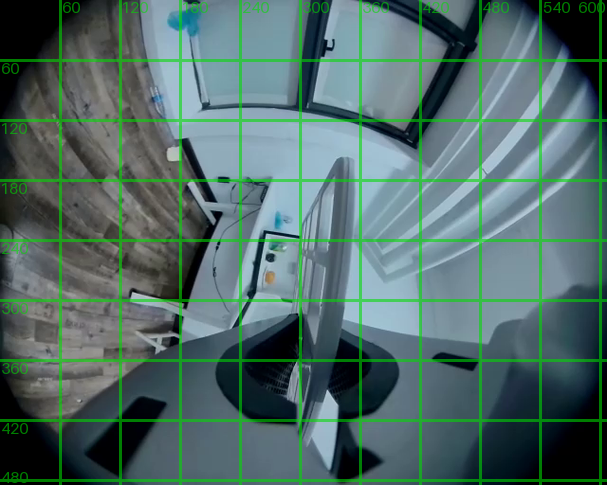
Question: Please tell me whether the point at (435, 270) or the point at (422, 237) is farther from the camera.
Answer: the point at (435, 270)

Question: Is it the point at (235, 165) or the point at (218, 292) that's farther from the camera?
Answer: the point at (218, 292)

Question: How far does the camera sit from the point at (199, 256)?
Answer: 123.5 cm

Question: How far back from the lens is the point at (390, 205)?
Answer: 111.4 cm

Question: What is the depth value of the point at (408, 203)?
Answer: 103.7 cm

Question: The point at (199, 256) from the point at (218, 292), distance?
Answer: 42.9 cm

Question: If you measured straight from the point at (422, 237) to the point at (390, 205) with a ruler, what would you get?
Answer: 39.0 cm

